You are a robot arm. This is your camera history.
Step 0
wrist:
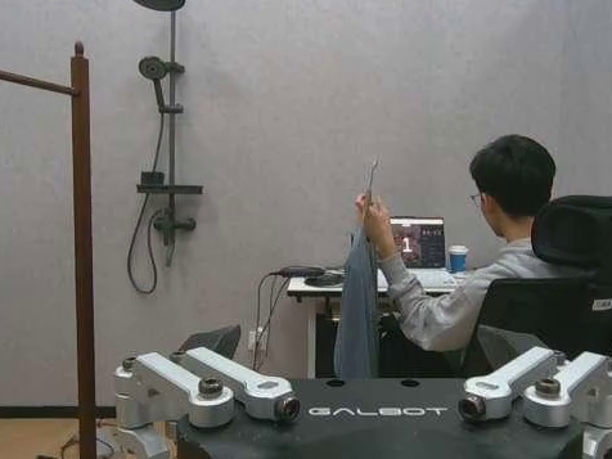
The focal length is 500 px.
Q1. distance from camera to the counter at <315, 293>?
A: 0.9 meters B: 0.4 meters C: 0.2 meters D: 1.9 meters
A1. D: 1.9 meters

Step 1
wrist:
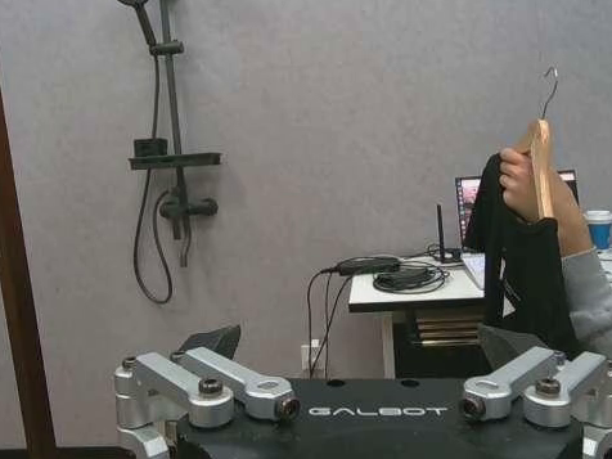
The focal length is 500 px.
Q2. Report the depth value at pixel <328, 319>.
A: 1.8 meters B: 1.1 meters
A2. A: 1.8 meters

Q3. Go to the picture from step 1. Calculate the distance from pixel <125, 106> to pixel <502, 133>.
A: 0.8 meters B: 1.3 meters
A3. B: 1.3 meters

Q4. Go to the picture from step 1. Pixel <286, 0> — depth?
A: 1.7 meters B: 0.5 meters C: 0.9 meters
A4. A: 1.7 meters

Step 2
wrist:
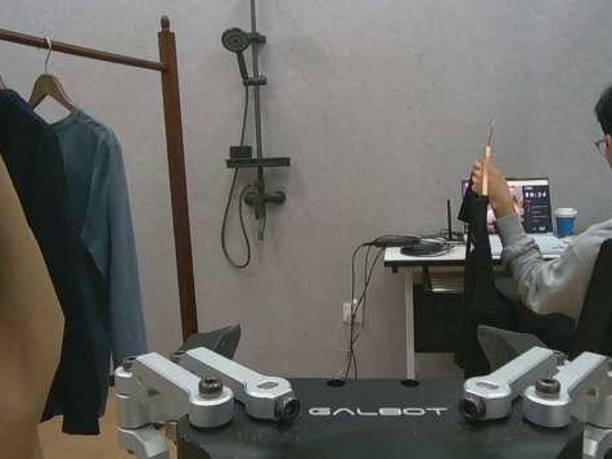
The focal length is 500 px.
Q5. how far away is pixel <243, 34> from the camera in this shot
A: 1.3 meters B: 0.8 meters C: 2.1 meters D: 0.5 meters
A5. C: 2.1 meters

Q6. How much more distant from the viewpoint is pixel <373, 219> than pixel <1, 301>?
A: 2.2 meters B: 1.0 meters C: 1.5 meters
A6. C: 1.5 meters

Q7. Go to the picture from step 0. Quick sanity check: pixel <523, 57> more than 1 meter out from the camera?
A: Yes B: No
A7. A: Yes

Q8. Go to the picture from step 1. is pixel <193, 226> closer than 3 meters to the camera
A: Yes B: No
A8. A: Yes

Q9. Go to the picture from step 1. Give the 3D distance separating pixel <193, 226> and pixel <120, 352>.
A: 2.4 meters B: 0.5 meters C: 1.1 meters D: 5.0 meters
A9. B: 0.5 meters

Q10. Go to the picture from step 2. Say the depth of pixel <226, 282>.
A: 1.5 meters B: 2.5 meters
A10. B: 2.5 meters

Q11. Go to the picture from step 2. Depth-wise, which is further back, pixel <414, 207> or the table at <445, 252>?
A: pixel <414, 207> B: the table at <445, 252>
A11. A: pixel <414, 207>

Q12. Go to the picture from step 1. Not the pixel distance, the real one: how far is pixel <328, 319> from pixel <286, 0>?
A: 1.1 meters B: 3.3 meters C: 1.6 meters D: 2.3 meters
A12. A: 1.1 meters

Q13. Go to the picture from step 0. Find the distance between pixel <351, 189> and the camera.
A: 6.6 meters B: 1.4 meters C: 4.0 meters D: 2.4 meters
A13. D: 2.4 meters

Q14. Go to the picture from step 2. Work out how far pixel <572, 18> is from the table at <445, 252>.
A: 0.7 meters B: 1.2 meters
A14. B: 1.2 meters

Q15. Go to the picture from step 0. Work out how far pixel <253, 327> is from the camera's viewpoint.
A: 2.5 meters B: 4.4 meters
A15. A: 2.5 meters

